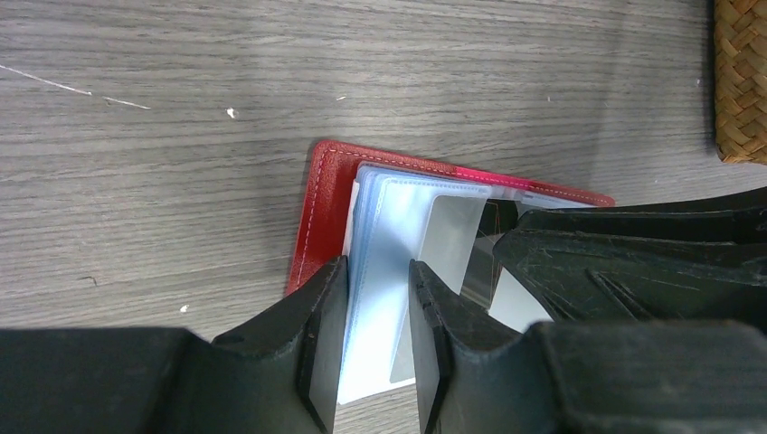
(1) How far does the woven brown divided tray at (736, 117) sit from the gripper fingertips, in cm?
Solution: 19.8 cm
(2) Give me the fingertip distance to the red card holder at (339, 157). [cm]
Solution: 4.3 cm
